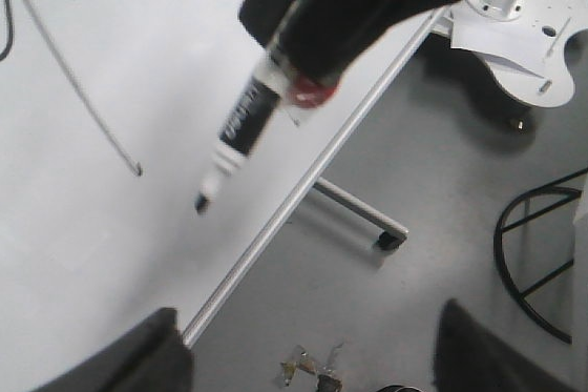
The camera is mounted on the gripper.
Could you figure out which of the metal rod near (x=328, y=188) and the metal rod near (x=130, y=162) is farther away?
the metal rod near (x=328, y=188)
